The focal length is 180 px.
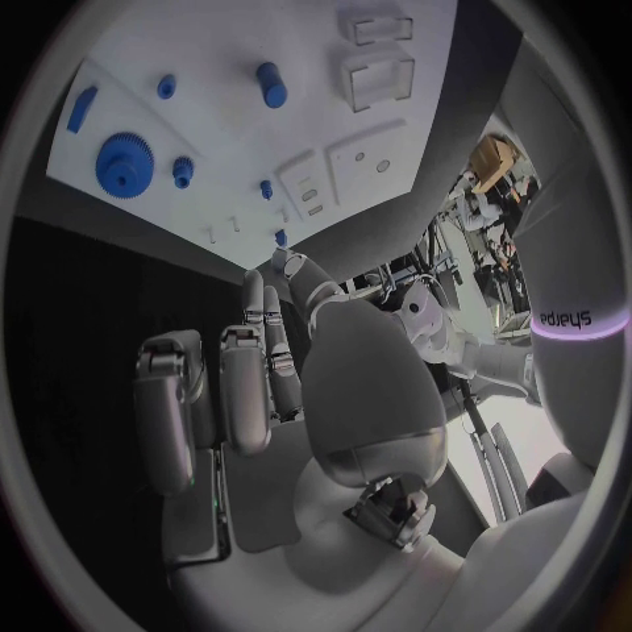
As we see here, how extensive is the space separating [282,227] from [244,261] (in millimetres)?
105

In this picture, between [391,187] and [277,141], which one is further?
[391,187]

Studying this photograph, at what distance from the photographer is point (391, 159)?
0.685 feet

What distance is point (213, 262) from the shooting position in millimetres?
305

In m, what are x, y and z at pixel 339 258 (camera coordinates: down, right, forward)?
(-0.138, 0.083, 0.522)

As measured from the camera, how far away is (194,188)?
156 mm

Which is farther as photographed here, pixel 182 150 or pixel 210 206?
pixel 210 206

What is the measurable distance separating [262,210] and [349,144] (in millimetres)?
141

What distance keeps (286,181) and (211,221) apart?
115 mm

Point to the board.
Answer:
(224, 73)

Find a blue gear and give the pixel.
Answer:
(123, 163)

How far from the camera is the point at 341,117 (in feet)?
0.479

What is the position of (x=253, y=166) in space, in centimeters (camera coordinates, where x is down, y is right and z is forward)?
(-13.7, -6.7, 16.9)

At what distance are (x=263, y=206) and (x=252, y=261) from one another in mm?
140

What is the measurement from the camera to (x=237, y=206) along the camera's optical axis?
21.2 centimetres

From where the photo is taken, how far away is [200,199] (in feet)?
0.570

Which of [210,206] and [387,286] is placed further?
[387,286]

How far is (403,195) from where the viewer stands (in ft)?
1.043

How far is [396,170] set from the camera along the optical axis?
0.763 ft
